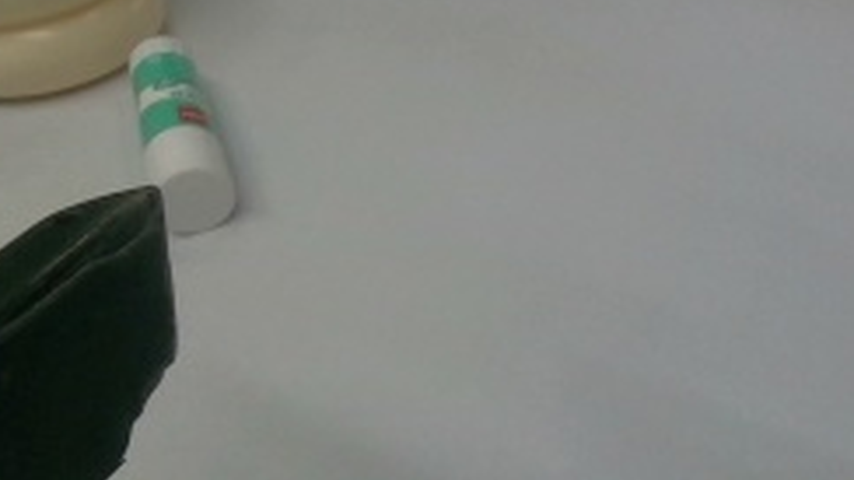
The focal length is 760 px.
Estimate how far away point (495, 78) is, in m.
0.310
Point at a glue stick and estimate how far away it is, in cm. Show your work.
Location: (183, 159)
Endpoints: (146, 143), (210, 124)
Size in pixels = √((210 − 146)² + (143 − 124)²) = 67 px
Actual size ≈ 2.1 cm
Distance = focal length × actual size / size in pixels = 760 × 2.1 / 67 = 23.8 cm
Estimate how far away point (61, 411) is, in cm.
6.6
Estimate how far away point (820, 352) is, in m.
0.198
